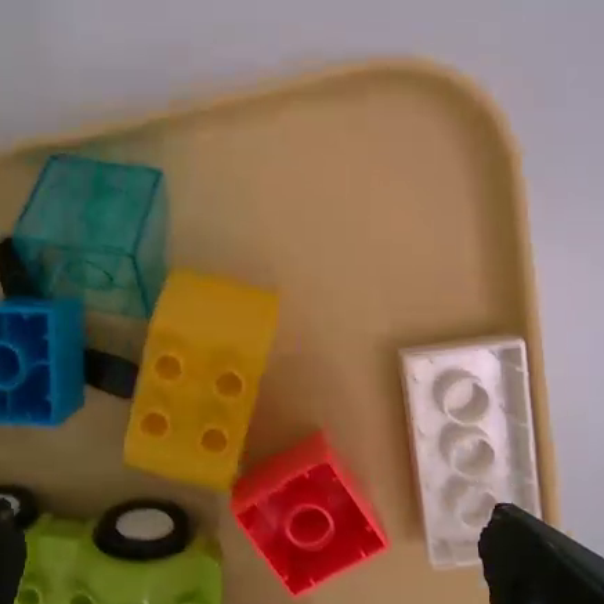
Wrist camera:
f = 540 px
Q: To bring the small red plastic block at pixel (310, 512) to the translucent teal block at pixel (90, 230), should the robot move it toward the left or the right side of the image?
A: left
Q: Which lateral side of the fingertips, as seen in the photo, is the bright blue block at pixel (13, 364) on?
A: left
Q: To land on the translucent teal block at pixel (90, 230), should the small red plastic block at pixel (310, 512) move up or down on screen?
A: up
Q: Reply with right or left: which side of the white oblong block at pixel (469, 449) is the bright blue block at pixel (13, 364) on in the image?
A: left
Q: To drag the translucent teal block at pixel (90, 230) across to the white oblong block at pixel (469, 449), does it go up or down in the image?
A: down
